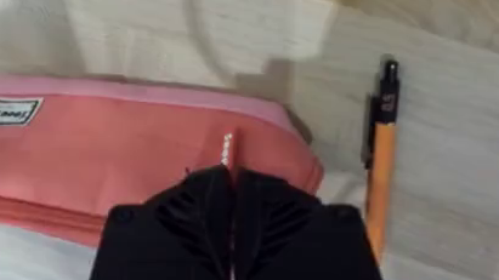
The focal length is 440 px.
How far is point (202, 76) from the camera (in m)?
0.256
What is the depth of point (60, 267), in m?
0.374
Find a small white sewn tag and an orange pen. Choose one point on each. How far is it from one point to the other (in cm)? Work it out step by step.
Small white sewn tag: at (10, 110), depth ≈ 25.3 cm
Orange pen: at (383, 116), depth ≈ 23.5 cm
Difference in the image plane ≈ 20.6 cm
Depth difference = 25.3 - 23.5 = 1.8 cm
Straight-line distance = √(difference in the image plane² + depth difference²) = √(20.6² + 1.8²) = 20.7 cm
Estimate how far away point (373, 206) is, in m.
0.266
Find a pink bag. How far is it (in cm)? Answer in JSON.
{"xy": [61, 148], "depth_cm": 22.7}
